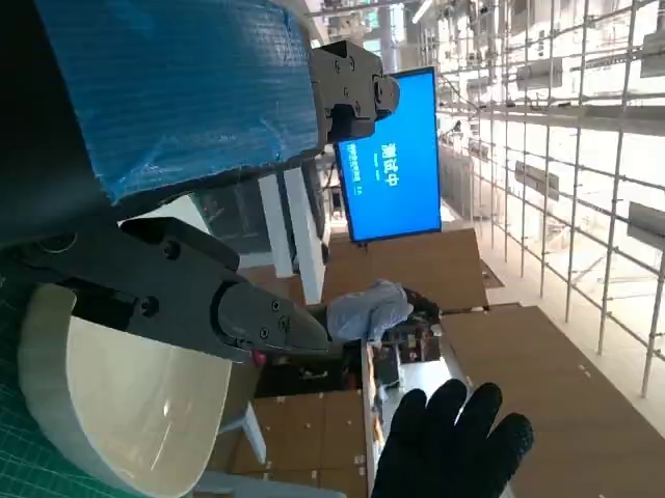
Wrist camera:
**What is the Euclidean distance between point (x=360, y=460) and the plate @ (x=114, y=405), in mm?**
2199 millimeters

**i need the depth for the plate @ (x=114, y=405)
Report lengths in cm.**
31.9 centimeters

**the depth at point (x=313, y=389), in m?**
2.859 meters

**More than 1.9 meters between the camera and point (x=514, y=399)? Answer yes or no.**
Yes

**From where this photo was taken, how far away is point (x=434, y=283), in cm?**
410.3 centimeters

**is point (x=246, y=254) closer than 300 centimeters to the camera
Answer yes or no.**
Yes

